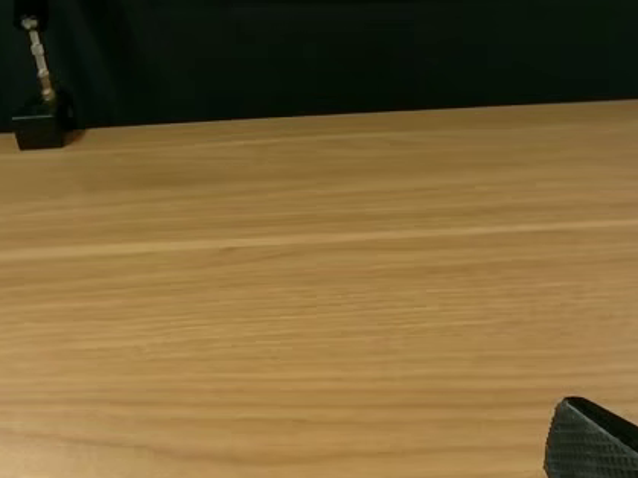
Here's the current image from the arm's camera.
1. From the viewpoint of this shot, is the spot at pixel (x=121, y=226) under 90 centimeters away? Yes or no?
yes
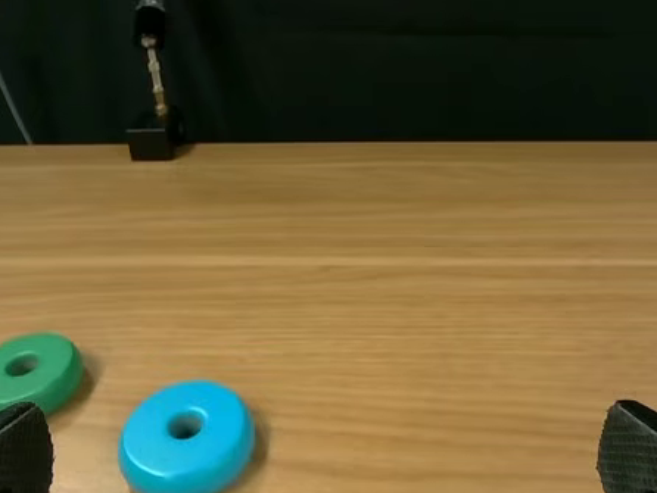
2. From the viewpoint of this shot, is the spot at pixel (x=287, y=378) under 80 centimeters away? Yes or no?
yes
